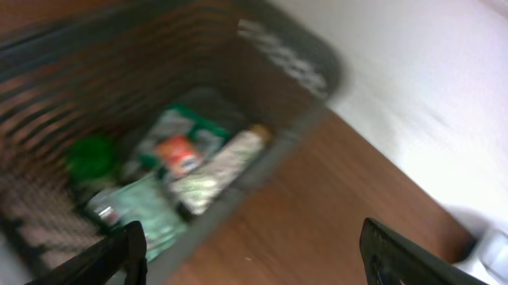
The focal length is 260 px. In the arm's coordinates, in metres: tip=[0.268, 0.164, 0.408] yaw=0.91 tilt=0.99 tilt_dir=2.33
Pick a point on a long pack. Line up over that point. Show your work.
Long pack: at (222, 165)
Where the gripper would land: (201, 275)
Offset right in the picture ≈ 0.017 m
Offset up in the picture ≈ 0.185 m
Picture right, in the arm's axes = (cos(yaw), sin(yaw)) = (cos(0.91), sin(0.91)) = (0.614, 0.790)
Picture up, in the arm's axes = (-sin(yaw), cos(yaw)) = (-0.790, 0.614)
Move = offset right * picture right + offset up * picture up = 0.017 * (0.614, 0.790) + 0.185 * (-0.790, 0.614) = (-0.136, 0.127) m
Goal = tip + move = (0.268, 0.164) + (-0.136, 0.127) = (0.132, 0.291) m
Distance to move = sqrt((-0.136)^2 + 0.127^2) = 0.186 m
Lined up before the move (within 0.02 m)? 0.186 >= 0.02, so no
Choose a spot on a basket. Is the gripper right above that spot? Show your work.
Basket: at (290, 55)
Where the gripper would land: (201, 275)
Offset right in the picture ≈ 0.096 m
Offset up in the picture ≈ 0.309 m
Picture right, in the arm's axes = (cos(yaw), sin(yaw)) = (cos(0.91), sin(0.91)) = (0.614, 0.790)
Picture up, in the arm's axes = (-sin(yaw), cos(yaw)) = (-0.790, 0.614)
Move = offset right * picture right + offset up * picture up = 0.096 * (0.614, 0.790) + 0.309 * (-0.790, 0.614) = (-0.185, 0.266) m
Goal = tip + move = (0.268, 0.164) + (-0.185, 0.266) = (0.083, 0.430) m
Distance to move = sqrt((-0.185)^2 + 0.266^2) = 0.324 m
Lined up (within 0.02 m)? 0.324 >= 0.02, so no
